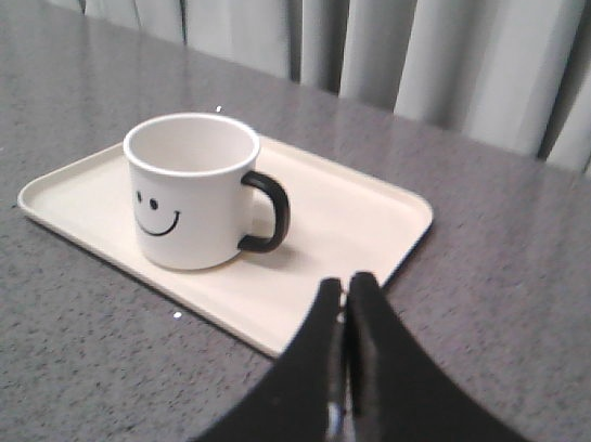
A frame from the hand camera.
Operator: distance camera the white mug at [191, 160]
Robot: 43 cm
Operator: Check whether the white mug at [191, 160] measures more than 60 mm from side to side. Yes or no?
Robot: yes
